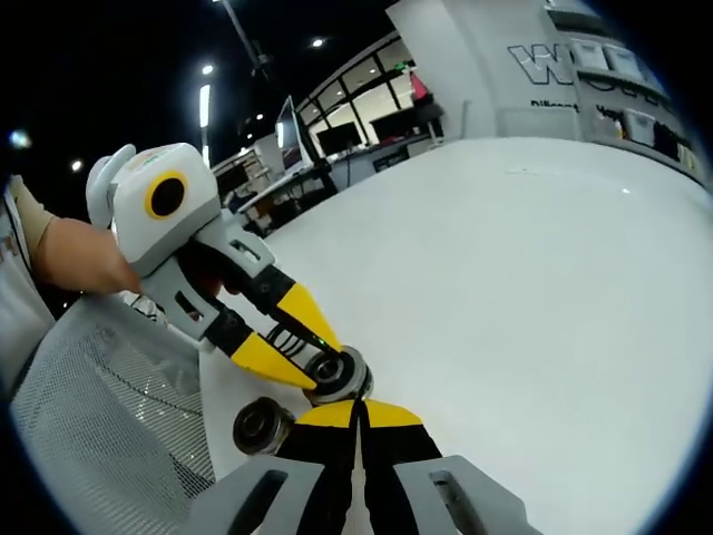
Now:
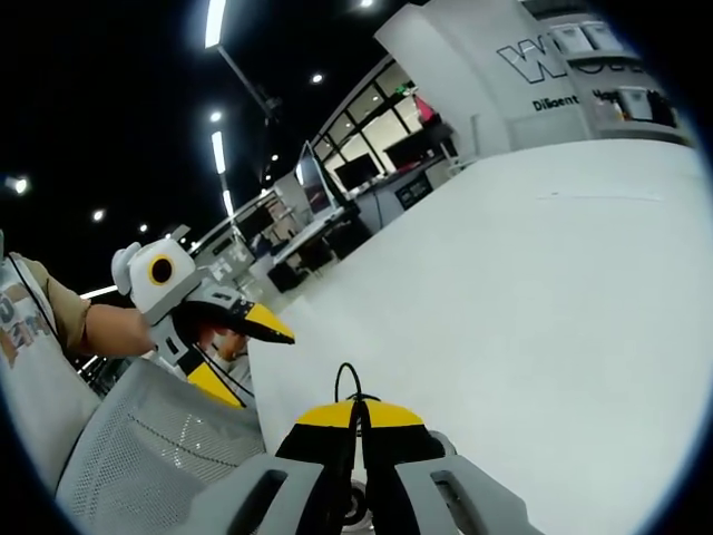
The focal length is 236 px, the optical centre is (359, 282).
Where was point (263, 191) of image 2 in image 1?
[242, 149]
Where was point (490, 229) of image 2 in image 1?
[455, 191]
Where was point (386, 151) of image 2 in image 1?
[372, 122]
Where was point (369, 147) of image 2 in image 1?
[355, 117]
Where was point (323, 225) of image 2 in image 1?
[291, 177]
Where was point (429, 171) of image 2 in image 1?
[411, 146]
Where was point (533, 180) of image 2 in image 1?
[509, 160]
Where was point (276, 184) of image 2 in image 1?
[256, 143]
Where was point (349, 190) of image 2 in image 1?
[327, 155]
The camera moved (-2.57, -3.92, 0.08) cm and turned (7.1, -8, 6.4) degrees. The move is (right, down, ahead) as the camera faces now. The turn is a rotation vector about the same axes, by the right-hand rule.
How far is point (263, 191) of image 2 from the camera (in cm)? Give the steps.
Same point in image 1: (242, 149)
Lens distortion: too large to triangulate
Depth by eye ≈ 439.2 cm
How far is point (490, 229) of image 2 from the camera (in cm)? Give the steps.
Same point in image 1: (455, 191)
Lens distortion: too large to triangulate
Depth by eye ≈ 34.4 cm
